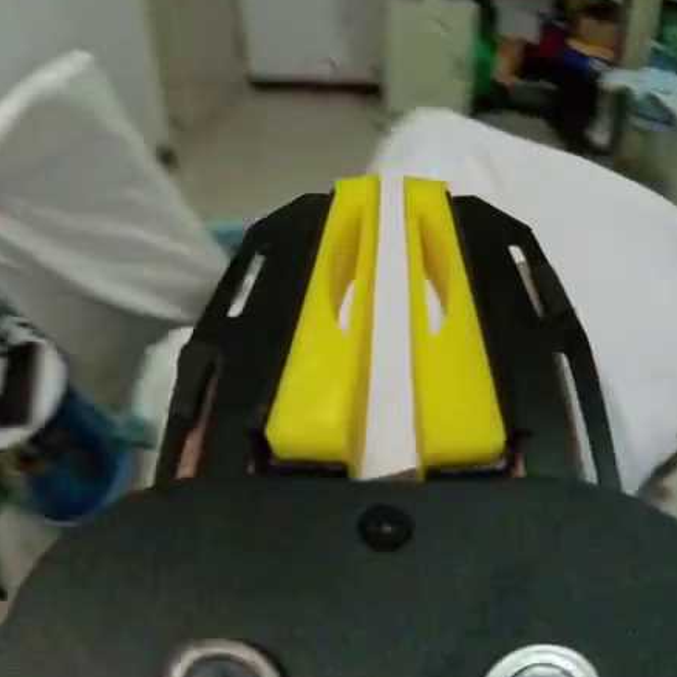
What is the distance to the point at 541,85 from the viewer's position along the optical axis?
9.806ft

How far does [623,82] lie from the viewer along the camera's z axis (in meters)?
2.343

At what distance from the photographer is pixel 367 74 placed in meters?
3.747

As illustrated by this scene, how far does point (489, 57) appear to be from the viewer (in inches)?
114.77

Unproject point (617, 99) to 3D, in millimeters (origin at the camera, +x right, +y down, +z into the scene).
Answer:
(2126, -1681, 2499)

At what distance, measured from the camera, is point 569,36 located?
2.657 meters

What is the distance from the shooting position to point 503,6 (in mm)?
2699

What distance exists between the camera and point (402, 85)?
3.074 m

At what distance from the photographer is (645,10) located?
211.4 cm

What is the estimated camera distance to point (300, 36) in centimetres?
359.3
